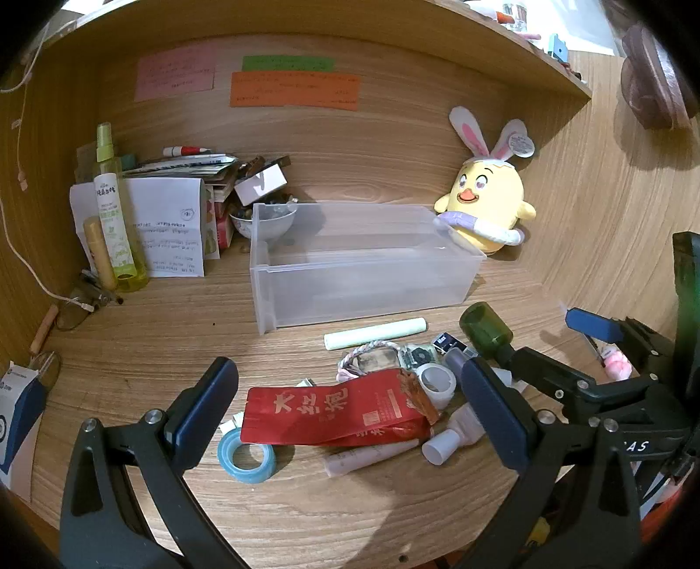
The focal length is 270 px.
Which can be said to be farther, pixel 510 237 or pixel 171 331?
pixel 510 237

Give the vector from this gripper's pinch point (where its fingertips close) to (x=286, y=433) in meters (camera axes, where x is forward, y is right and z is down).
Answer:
(0.025, -0.042, 0.065)

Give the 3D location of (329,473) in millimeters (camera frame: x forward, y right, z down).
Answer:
(145, -13, 126)

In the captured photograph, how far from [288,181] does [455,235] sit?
0.286 m

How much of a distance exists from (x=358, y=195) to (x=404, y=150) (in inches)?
4.83

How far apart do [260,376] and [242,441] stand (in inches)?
2.88

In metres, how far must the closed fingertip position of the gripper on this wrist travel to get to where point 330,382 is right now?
0.104

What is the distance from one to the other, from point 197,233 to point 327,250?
0.193 metres

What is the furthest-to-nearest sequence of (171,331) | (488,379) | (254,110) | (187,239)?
(254,110) > (187,239) > (171,331) > (488,379)

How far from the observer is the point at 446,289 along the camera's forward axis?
0.304 metres

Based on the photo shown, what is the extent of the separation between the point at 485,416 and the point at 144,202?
371 mm

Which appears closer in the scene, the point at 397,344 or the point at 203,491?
the point at 203,491

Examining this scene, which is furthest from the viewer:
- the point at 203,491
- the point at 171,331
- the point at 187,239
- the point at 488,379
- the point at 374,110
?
the point at 374,110

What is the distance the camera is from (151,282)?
295 millimetres

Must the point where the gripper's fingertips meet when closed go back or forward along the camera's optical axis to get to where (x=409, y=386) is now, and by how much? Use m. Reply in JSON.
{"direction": "forward", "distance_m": 0.054}

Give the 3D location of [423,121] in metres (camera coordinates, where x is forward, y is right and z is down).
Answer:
(0.419, 0.137, -0.297)

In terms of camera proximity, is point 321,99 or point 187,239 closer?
point 187,239

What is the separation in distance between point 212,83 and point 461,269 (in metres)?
0.454

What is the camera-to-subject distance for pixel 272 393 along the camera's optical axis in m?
0.187

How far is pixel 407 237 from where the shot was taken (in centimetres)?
43.0

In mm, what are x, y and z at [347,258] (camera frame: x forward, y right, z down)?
(395, -3, -35)

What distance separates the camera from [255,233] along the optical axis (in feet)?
0.858

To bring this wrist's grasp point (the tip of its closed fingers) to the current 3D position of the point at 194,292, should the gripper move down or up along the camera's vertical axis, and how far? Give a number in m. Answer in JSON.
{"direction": "up", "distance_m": 0.023}

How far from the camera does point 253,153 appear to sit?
0.388 m

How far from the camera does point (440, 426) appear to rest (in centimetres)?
18.9

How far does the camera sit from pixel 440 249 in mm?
375

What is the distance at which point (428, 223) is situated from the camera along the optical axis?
39.5cm
